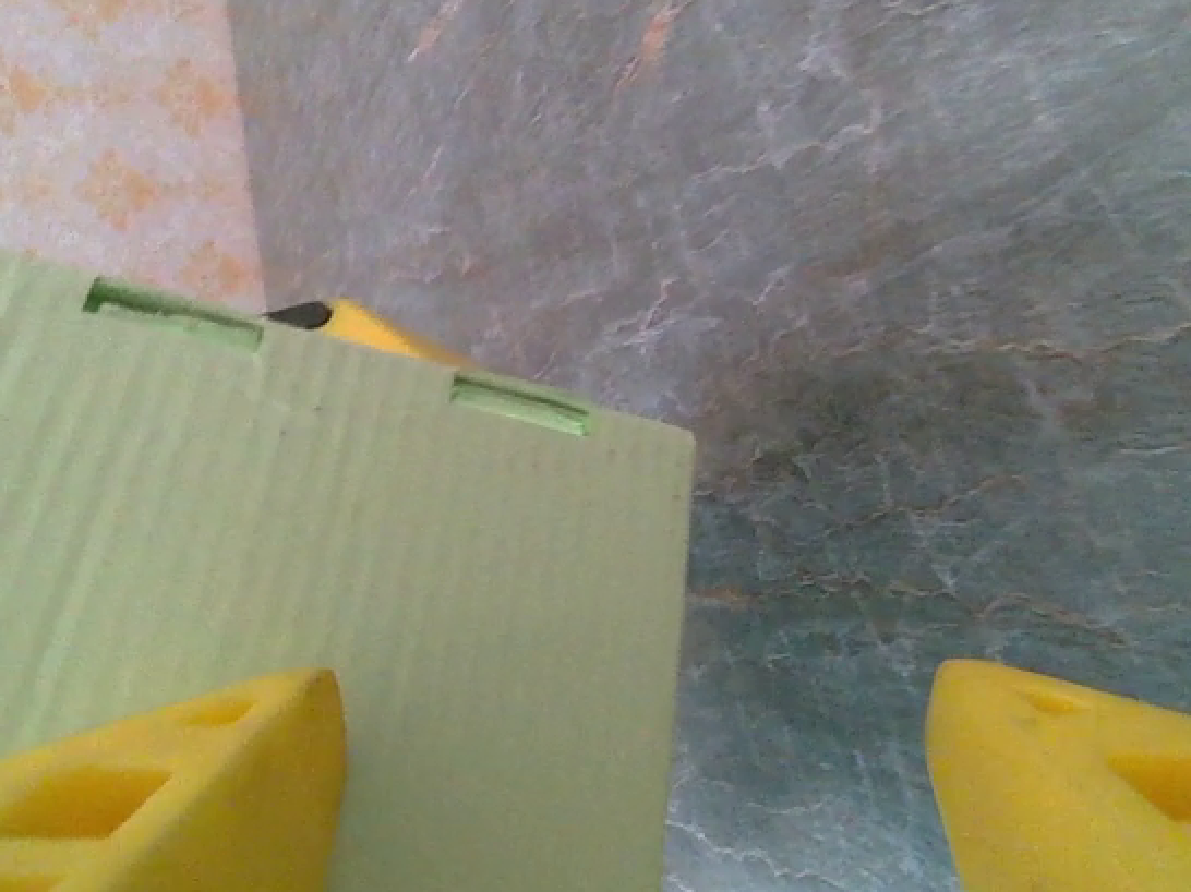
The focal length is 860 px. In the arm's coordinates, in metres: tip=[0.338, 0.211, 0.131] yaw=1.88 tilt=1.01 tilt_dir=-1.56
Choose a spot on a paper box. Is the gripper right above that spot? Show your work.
Paper box: pixel (186, 498)
Where the gripper would land: (1147, 504)
Error right in the picture ≈ -0.036 m
Error up in the picture ≈ 0.020 m
Picture right, in the arm's axes = (cos(yaw), sin(yaw)) = (cos(1.88), sin(1.88)) = (-0.304, 0.953)
Picture up, in the arm's axes = (-sin(yaw), cos(yaw)) = (-0.953, -0.304)
Move = error right × picture right + error up × picture up = -0.036 × (-0.304, 0.953) + 0.020 × (-0.953, -0.304) = (-0.008, -0.040) m
Target = tip + move = (0.338, 0.211) + (-0.008, -0.040) = (0.330, 0.171) m
Length of the move = √((-0.008)² + (-0.040)²) = 0.041 m
Lined up (within 0.02 m)? 0.041 ≥ 0.02, so no
